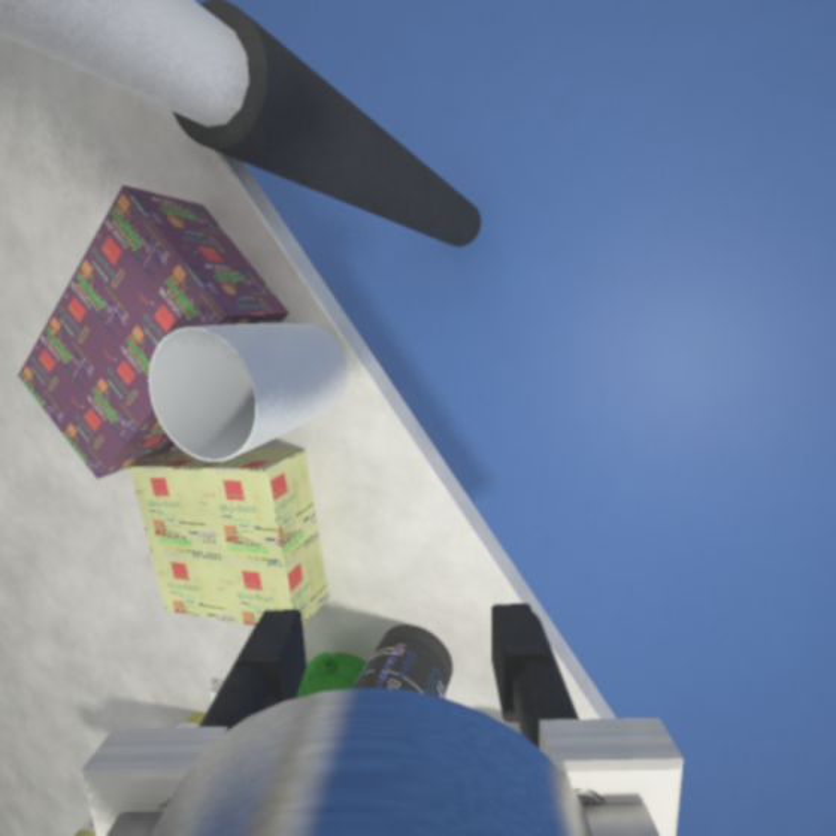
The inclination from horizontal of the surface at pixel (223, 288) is 90 deg.
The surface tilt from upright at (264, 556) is 90 deg.
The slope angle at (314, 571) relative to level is 90 deg.
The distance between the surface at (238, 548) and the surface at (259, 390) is 18.0 cm.
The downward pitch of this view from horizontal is 66 deg.
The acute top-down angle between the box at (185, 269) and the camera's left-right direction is 42 deg.
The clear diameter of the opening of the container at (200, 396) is 7.8 cm.
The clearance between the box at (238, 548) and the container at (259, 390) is 3.0 cm.
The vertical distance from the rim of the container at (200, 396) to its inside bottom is 10.9 cm.
